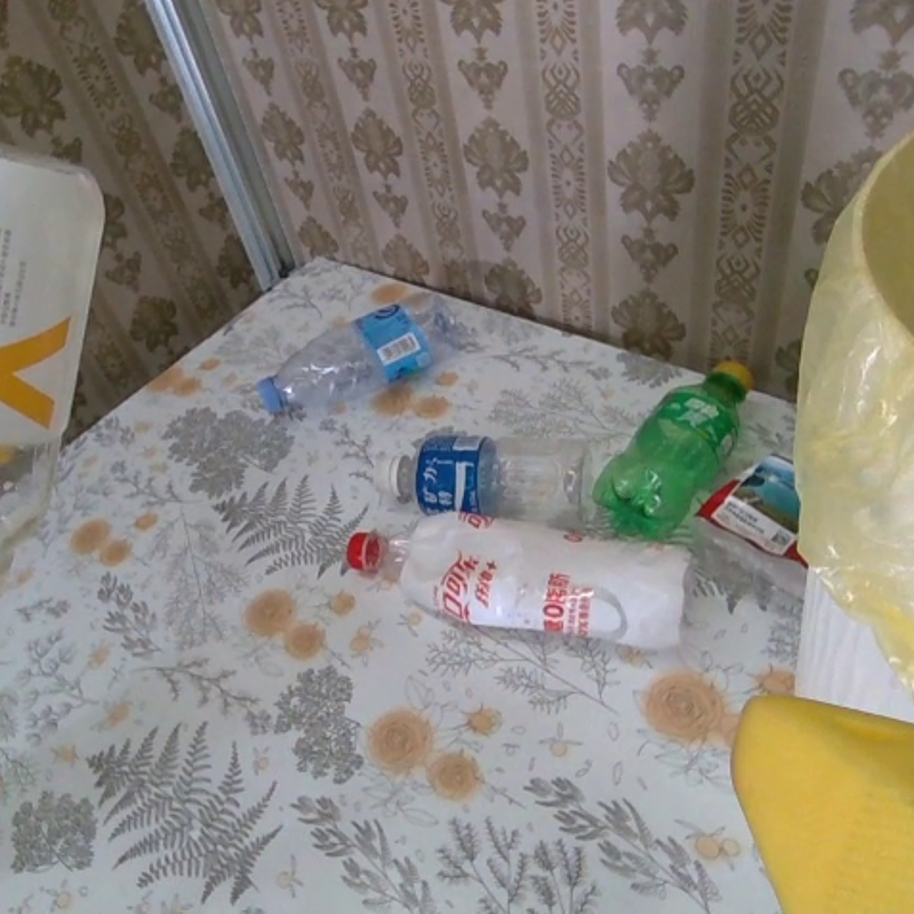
Query: Which edge of the image, right or left, should be trimmed inward to remove the white bottle @ (0, 223) while keeping the green bottle @ (648, 483)?
Result: left
Query: If a background remover erased everything farther away than the nearer of the green bottle @ (648, 483) and the white bottle @ (0, 223), would the green bottle @ (648, 483) survive?
Result: no
Query: For the green bottle @ (648, 483) to come late in a sideways sweep across the picture, which side should the sweep start on, left or right?
Result: left
Query: If a conveyor moved the white bottle @ (0, 223) sideways until it reached the gripper, would it carry the white bottle @ (0, 223) right or left in the camera image?
Result: right
Query: Suppose a radar at the camera lens pinged once. Would the echo off the green bottle @ (648, 483) arrive before the echo off the white bottle @ (0, 223)?
Result: no
